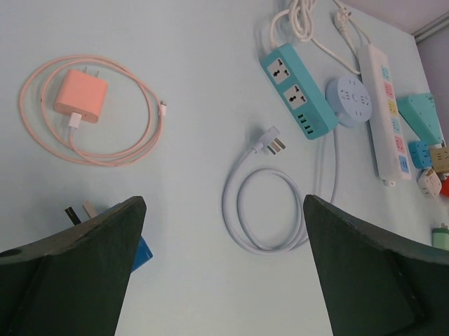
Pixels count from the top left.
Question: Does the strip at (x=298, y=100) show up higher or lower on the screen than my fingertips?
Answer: higher

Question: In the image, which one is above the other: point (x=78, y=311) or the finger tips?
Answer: the finger tips

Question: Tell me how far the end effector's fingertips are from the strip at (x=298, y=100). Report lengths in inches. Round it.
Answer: 14 in

